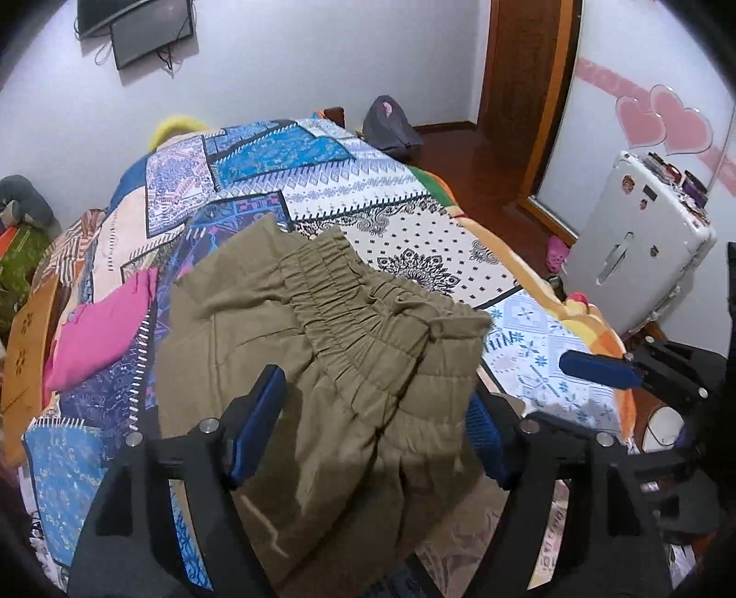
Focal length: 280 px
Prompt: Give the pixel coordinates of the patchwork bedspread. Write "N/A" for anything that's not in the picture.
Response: (x=414, y=202)

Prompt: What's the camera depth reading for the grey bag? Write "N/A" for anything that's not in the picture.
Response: about 1369 millimeters

